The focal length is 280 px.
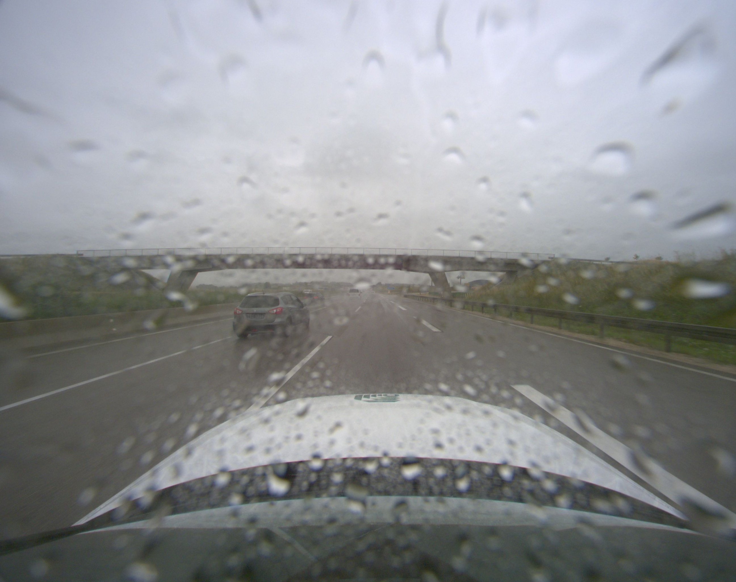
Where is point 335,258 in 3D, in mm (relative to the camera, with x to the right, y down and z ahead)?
(-5993, -4774, 43649)

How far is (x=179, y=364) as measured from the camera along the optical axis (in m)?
6.37

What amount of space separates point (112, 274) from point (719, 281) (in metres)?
64.4

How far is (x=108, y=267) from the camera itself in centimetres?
4396

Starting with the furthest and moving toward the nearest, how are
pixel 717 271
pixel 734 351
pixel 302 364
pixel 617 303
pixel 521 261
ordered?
1. pixel 521 261
2. pixel 617 303
3. pixel 717 271
4. pixel 734 351
5. pixel 302 364

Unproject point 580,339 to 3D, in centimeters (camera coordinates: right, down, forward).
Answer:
(630, 151, 838)

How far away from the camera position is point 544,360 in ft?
19.3

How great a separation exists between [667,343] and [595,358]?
4.45m

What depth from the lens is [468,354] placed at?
6469 millimetres

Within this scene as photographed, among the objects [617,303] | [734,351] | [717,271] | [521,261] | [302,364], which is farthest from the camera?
[521,261]

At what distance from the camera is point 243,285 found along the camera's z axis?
23.5ft

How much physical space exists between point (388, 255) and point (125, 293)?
111ft

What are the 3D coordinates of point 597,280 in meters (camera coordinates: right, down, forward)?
(13.35, -0.50, 16.41)

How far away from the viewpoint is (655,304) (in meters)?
11.4

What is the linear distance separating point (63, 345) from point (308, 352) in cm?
824

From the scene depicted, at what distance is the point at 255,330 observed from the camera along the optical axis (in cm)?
711

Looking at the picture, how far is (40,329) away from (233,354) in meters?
6.66

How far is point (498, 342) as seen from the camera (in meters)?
8.09

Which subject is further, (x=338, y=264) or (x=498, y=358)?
(x=338, y=264)

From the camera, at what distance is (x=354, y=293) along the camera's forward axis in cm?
4100

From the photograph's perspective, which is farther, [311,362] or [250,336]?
[250,336]

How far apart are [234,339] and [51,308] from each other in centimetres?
730

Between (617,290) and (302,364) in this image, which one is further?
(617,290)
